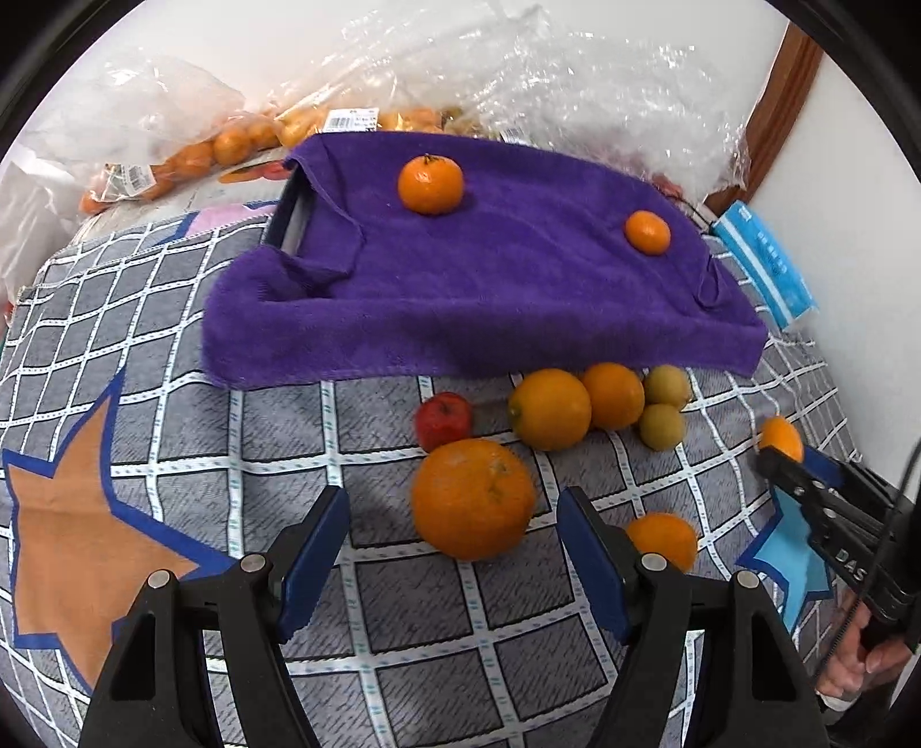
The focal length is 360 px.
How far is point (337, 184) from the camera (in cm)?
19.6
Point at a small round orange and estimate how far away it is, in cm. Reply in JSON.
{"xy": [647, 232], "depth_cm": 23.0}
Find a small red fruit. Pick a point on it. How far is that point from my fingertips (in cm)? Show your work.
Where the fingertips would meet: at (453, 492), depth ≈ 13.1 cm
Small red fruit: at (446, 416), depth ≈ 12.9 cm
Forward = object depth - fingertip depth = 12.9 - 13.1 = -0.2 cm
Right of the fingertips ≈ -0.3 cm
Down from the fingertips ≈ -2.9 cm
Straight-line distance = √(forward² + right² + down²) = √((-0.2)² + (-0.3)² + (-2.9)²) = 2.9 cm
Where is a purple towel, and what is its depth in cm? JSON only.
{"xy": [529, 279], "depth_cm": 19.5}
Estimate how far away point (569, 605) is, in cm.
11.4
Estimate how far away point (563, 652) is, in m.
0.102
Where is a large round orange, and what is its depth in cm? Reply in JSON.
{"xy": [475, 494], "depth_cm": 10.2}
